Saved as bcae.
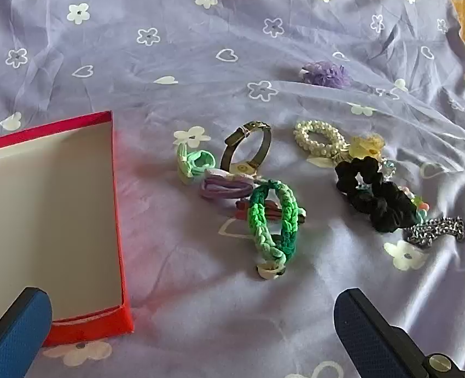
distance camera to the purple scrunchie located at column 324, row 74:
494 millimeters
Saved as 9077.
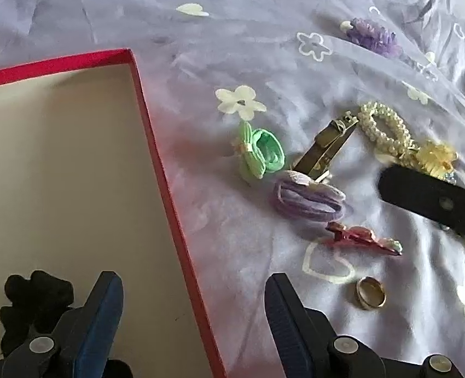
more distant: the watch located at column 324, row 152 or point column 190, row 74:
Point column 190, row 74
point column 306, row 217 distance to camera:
218 millimeters
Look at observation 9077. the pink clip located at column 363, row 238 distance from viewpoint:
212 millimeters
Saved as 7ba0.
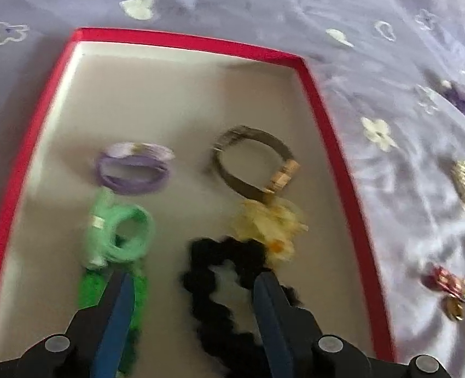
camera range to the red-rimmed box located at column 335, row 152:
243 millimeters
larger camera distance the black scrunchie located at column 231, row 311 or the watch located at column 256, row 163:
The watch
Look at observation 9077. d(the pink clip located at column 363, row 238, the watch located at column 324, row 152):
62 millimeters
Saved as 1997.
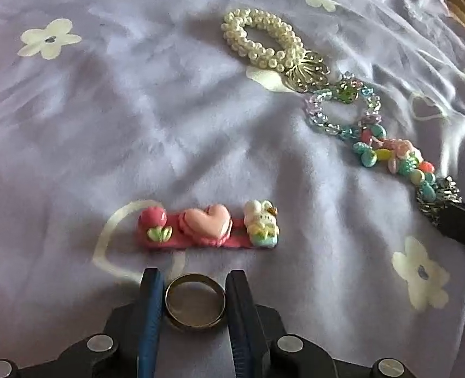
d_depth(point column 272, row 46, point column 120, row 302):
114 millimeters
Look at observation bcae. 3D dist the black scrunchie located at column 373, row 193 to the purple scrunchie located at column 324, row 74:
276 millimeters
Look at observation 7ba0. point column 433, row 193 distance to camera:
301 millimeters
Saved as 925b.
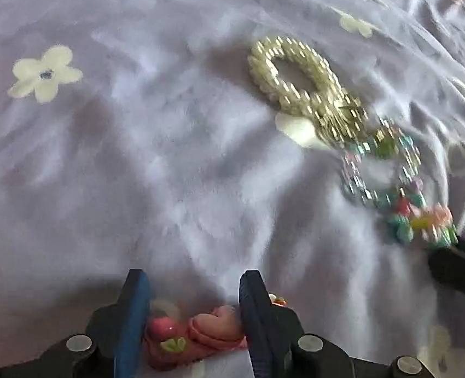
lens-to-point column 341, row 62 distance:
220 millimeters
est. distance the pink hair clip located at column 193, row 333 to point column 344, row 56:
209 millimeters
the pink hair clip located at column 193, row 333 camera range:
108 millimeters
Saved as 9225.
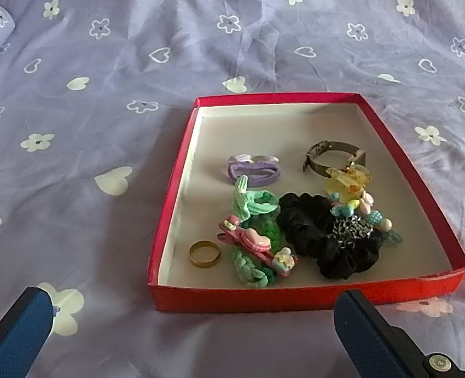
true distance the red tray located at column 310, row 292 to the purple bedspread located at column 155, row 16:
541 millimeters
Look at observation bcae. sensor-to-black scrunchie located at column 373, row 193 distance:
287 millimeters
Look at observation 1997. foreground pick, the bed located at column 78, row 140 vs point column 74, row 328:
Point column 74, row 328
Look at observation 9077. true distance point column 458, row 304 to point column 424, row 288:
37 millimeters
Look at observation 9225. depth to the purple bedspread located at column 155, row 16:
537 millimeters
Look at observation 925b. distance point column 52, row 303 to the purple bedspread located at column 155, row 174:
70 millimeters
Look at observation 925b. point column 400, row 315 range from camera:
138 millimeters
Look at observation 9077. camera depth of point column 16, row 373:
57 millimeters
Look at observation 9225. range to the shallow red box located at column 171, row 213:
254 millimeters
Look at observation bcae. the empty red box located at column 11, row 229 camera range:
257 millimeters
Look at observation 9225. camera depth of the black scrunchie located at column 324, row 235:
233 millimeters
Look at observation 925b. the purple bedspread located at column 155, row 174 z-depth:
146 millimeters
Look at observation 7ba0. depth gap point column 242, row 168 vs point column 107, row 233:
78 millimeters
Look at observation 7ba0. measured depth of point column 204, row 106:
264 millimeters
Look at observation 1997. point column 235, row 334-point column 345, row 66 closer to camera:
Point column 235, row 334
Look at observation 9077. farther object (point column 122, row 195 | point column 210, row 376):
Point column 122, row 195
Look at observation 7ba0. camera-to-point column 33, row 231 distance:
168 millimeters
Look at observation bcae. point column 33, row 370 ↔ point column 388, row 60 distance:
766 millimeters
